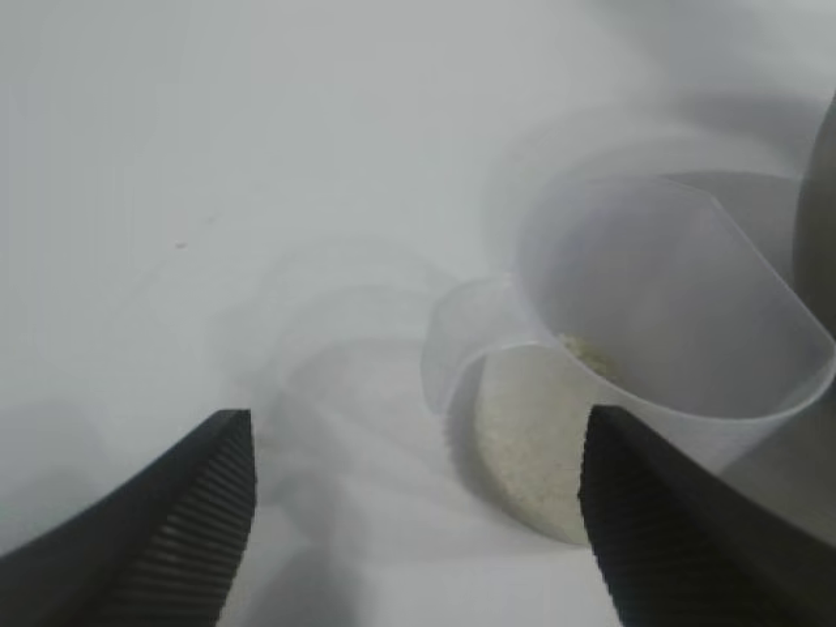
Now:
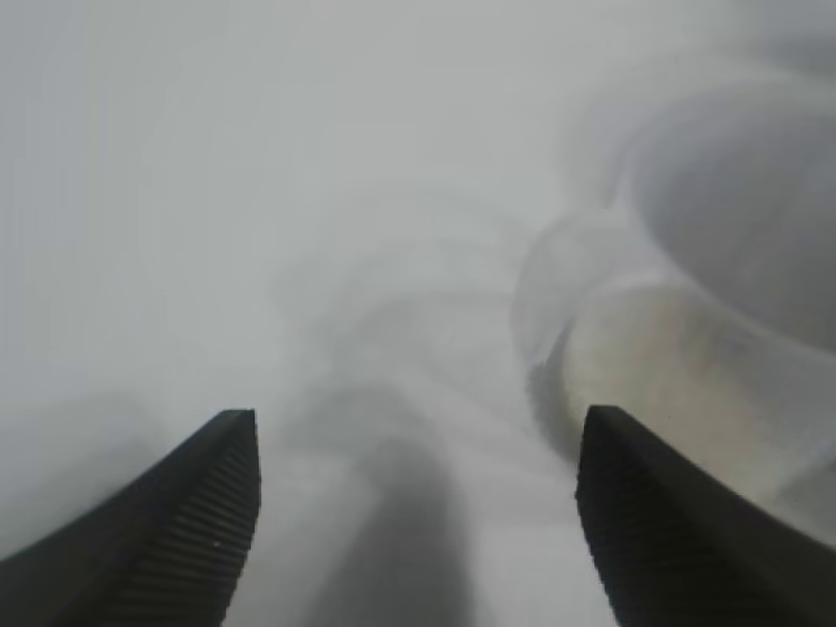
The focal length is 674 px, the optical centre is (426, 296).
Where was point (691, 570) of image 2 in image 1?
on the gripper
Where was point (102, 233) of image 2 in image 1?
[52, 331]
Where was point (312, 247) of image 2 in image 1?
[249, 338]
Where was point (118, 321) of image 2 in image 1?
[67, 415]
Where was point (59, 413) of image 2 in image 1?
[12, 504]
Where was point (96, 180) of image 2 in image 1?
[46, 281]
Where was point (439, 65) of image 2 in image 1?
[365, 164]
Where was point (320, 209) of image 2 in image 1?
[256, 302]
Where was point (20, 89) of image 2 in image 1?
out of view
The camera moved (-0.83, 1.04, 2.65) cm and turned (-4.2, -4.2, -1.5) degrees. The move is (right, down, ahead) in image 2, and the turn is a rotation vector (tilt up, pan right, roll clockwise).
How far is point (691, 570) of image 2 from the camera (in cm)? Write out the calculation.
Match in image 1: it moves with the camera, so can't triangulate
Depth by eye ≈ 8.0 cm
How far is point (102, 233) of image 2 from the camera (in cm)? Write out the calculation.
Match in image 1: (52, 331)
Lens distortion: small
Corrected for the turn = (52, 331) rotated by (4.2, 4.2, 1.5) degrees = (114, 272)
Shift in y = 272 − 233 = 39 px
Pixels from centre = 272 − 296 = -24 px
Depth = (focal length × move down − pixels from centre × move ahead) / shift = (674 × 1.04 − (-24) × 2.65) / 39 = (700.96 − (-63.6)) / 39 = 764.56 / 39 = 19.6 cm
